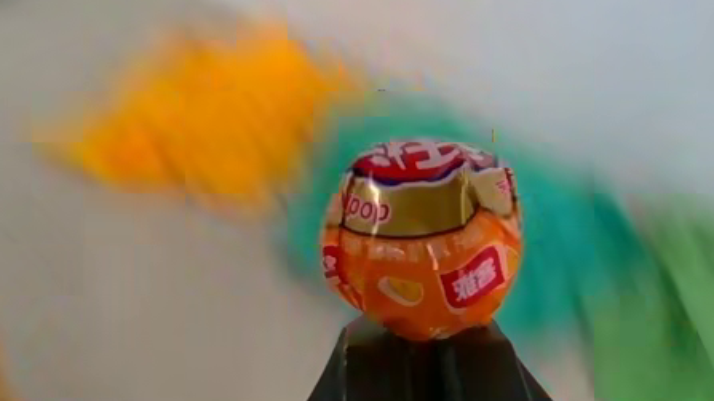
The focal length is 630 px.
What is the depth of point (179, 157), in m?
0.496
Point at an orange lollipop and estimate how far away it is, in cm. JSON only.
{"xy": [422, 240], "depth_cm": 7.1}
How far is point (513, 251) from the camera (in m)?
0.078
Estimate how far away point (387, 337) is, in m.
0.080
